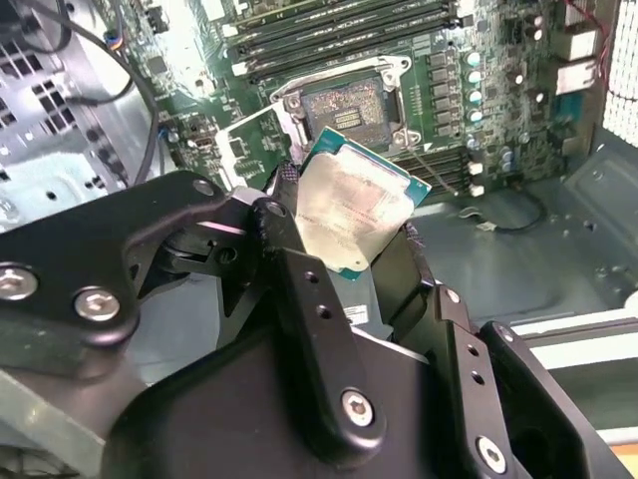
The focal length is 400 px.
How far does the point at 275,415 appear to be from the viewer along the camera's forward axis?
0.203 feet

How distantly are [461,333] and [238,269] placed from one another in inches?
2.36

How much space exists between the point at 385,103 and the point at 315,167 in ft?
0.573

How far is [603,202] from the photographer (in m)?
0.239

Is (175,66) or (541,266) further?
(175,66)

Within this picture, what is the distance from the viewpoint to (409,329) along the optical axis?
0.386ft

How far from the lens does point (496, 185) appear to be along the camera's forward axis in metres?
0.327

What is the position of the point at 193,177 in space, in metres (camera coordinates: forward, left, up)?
(0.105, 0.033, 0.016)

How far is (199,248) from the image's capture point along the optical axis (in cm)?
10.2

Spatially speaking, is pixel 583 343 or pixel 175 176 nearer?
pixel 175 176

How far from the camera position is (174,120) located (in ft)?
0.987

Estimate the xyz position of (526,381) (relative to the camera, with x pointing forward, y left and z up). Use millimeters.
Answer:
(97, -52, -36)

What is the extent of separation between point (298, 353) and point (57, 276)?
0.133 ft

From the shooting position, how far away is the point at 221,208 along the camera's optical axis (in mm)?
106

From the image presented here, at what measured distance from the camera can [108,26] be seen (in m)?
0.264

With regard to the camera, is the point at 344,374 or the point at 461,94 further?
the point at 461,94

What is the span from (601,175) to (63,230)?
0.285m

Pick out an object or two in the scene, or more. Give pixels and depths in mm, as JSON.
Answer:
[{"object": "cpu cover", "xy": [249, 148], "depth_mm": 312}]
